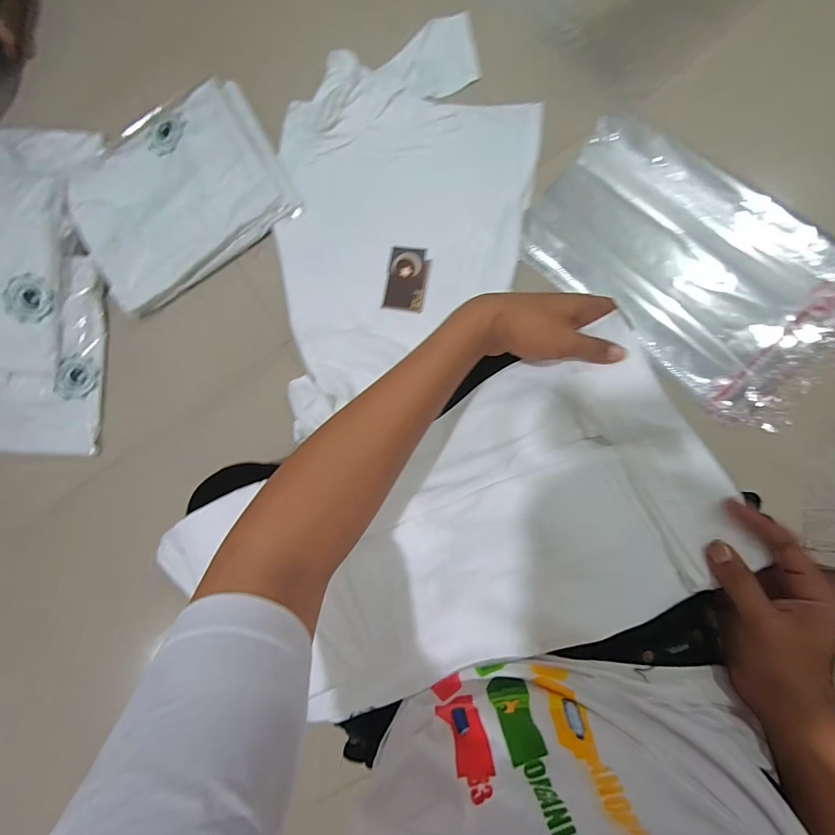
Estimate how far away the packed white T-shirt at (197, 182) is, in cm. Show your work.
Endpoints: (90, 256), (266, 137)
True size: about 33.8 cm
Size in the image = sqrt((266 - 90)^2 + (256 - 137)^2) = 212 px
Focal length: about 410 px
Depth = focal length * true size / size in the image = 410 * 33.8 / 212 = 65.4 cm
